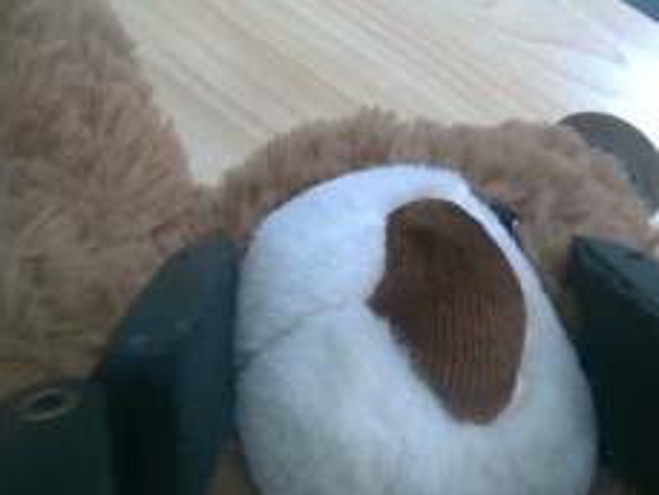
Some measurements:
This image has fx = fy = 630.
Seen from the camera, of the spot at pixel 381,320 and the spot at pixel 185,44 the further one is the spot at pixel 185,44.
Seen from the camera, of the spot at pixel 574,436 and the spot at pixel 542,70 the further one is the spot at pixel 542,70.
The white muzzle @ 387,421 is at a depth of 82 mm.
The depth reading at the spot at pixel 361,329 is 88 mm.
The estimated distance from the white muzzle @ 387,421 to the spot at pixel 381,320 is 14 mm.
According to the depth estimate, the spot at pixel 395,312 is 88 mm from the camera.
